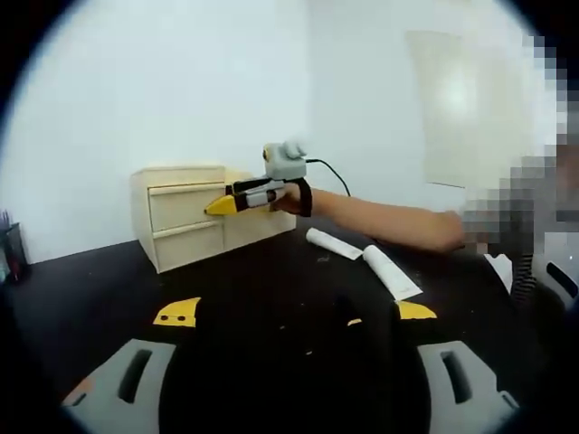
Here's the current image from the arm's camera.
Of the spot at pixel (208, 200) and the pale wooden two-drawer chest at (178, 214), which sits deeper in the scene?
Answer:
Farther: the spot at pixel (208, 200)
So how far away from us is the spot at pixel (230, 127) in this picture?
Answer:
Approximately 0.501 m.
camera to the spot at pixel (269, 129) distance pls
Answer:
Close to 0.631 m.
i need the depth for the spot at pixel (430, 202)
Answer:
I'd estimate 0.586 m.
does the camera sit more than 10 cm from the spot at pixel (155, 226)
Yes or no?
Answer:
Yes
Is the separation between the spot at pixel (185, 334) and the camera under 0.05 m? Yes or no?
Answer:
No
